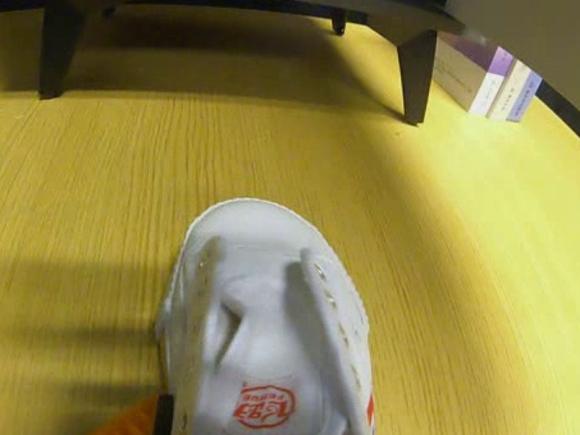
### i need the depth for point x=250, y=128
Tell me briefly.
Maybe 12.0 in.

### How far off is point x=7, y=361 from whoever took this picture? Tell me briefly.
Somewhere near 5.8 in.

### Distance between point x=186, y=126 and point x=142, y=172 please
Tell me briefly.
roughly 2.5 in

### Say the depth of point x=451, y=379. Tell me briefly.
Around 7.7 in.

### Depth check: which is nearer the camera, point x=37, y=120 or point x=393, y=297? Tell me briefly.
Point x=393, y=297, I think.

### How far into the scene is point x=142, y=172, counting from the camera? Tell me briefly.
Its depth is about 9.9 in.

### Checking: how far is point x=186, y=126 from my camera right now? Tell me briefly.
It's roughly 11.5 in from the lens.

